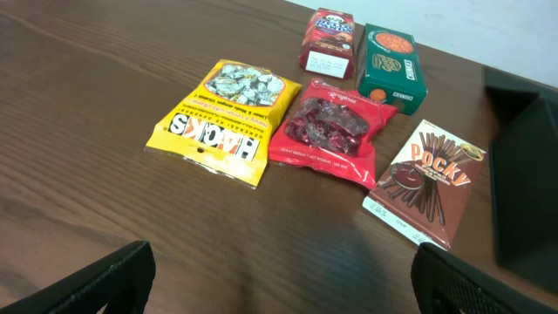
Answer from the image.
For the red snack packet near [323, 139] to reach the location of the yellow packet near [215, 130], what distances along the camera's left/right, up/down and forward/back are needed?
103 mm left / 8 mm up / 5 mm back.
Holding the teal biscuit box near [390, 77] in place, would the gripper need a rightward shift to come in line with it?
Yes.
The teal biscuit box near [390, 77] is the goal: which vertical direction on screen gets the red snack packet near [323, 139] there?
Up.
